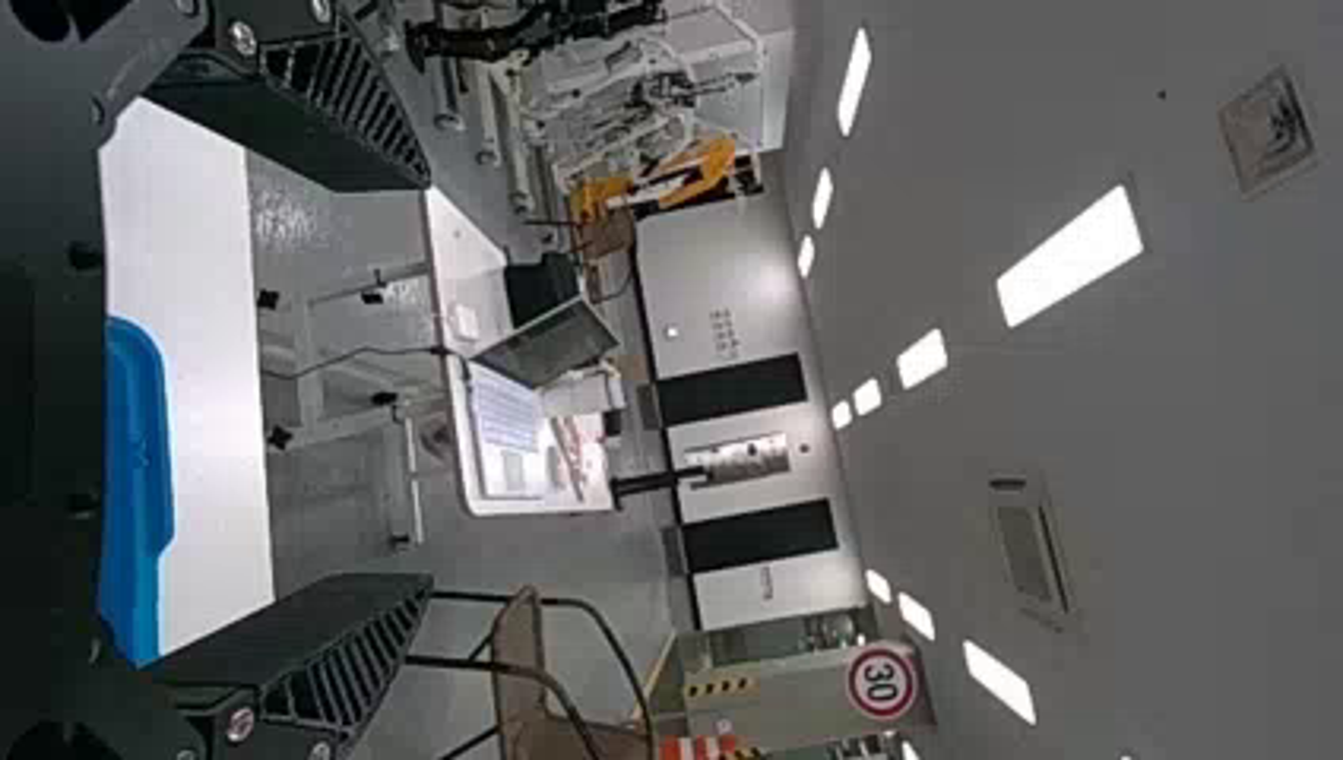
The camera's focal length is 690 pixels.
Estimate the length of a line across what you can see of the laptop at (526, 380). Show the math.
Actual size ≈ 33.3 cm
Opposite edges: (479, 478), (564, 304)
Size in the image = √((564 - 479)² + (478 - 304)²) = 194 px
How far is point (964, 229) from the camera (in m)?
4.080
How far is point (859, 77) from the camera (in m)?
5.482
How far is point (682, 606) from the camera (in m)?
9.410
